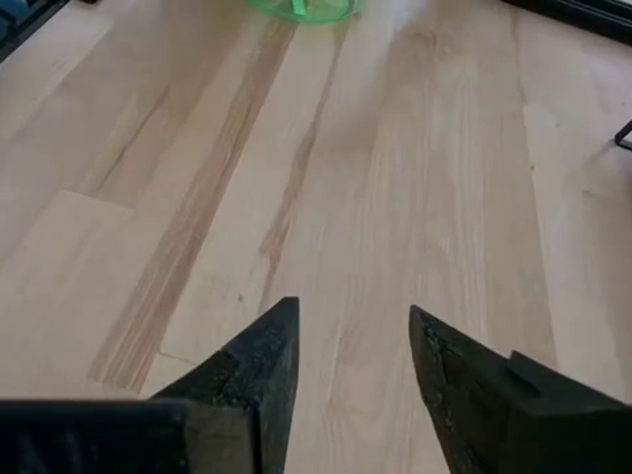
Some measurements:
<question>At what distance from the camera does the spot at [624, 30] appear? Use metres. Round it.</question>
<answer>0.56 m</answer>
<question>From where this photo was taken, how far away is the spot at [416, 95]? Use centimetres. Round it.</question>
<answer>39 cm</answer>
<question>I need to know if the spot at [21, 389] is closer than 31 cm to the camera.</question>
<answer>yes</answer>
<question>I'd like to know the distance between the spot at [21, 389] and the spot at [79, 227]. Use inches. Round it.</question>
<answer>4 in</answer>
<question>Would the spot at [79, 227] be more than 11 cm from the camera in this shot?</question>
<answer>yes</answer>
